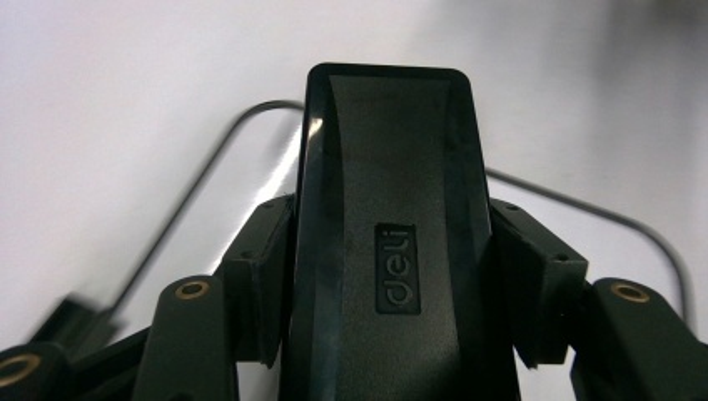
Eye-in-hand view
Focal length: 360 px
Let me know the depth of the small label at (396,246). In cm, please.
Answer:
7.9 cm
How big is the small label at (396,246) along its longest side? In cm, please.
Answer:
1.9 cm
